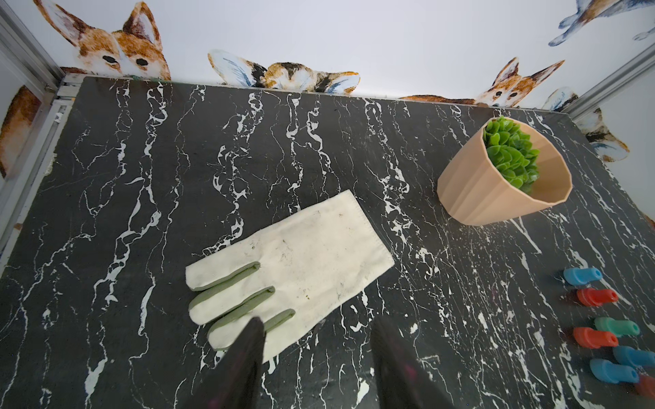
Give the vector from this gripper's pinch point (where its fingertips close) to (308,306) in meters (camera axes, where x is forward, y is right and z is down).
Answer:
(0.192, -0.015, 0.075)

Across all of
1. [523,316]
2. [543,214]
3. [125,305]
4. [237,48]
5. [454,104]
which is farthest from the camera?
[454,104]

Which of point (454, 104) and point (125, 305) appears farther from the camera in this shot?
point (454, 104)

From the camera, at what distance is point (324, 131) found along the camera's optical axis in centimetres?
42.8

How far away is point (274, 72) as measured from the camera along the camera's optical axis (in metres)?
0.449

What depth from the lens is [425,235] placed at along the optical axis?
1.227 ft

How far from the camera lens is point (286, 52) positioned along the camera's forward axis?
0.420m

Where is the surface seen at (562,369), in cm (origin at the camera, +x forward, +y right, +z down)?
(32.4, 34.3, 22.6)

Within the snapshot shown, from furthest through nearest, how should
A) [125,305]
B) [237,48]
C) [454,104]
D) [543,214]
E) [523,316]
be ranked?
[454,104] → [543,214] → [237,48] → [523,316] → [125,305]

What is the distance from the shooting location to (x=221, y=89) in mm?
420

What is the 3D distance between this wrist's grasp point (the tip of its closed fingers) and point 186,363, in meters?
0.239

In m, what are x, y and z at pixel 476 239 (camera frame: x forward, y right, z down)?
(0.390, 0.266, 0.064)

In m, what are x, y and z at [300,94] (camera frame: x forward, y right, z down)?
(0.456, -0.039, -0.196)

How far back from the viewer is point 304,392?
257 mm

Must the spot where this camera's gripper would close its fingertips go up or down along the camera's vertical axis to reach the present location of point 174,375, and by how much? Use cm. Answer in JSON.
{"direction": "down", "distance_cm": 12.4}

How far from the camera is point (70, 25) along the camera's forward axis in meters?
0.337

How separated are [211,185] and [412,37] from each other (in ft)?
1.425

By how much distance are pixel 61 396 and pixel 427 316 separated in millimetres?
410

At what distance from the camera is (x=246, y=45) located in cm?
39.9

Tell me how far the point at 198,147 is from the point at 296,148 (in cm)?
15.6

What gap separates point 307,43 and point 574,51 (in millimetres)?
586

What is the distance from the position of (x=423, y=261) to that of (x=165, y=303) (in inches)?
13.79

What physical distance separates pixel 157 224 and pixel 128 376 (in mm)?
156

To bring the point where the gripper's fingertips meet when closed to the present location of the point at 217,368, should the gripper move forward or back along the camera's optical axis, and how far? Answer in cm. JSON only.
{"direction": "back", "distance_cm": 2.8}

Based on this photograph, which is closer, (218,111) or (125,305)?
(125,305)

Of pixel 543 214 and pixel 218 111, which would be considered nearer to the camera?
pixel 218 111

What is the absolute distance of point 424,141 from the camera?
46.8 cm
